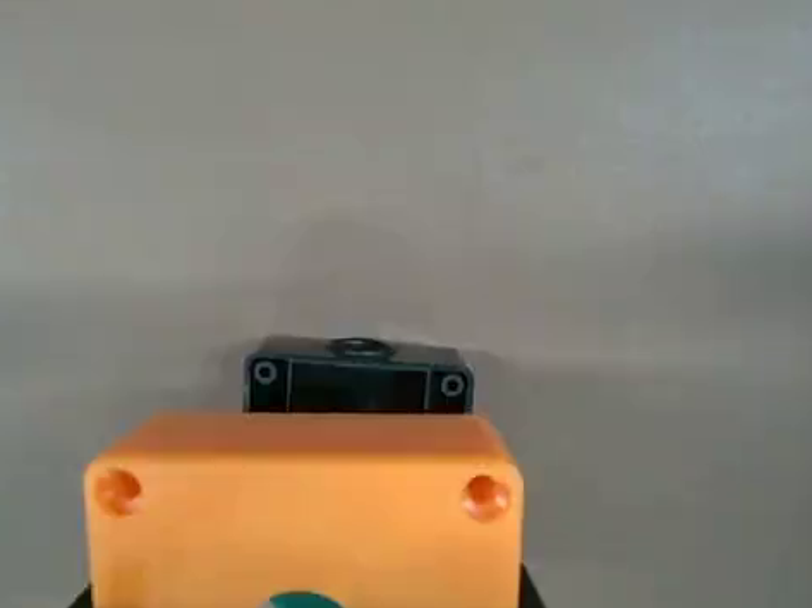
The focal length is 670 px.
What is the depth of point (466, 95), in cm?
21.3
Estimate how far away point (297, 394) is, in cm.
20.3
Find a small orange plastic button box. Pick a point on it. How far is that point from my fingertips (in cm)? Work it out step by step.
Where the fingertips would meet: at (319, 579), depth ≈ 15.6 cm
Small orange plastic button box: at (361, 533), depth ≈ 11.4 cm
Ahead = object depth − fingertip depth = 11.4 − 15.6 = -4.2 cm
Right of the fingertips ≈ 0.9 cm
Down from the fingertips ≈ -2.2 cm
Distance = √(ahead² + right² + down²) = √((-4.2)² + 0.9² + (-2.2)²) = 4.8 cm
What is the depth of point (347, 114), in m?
0.22
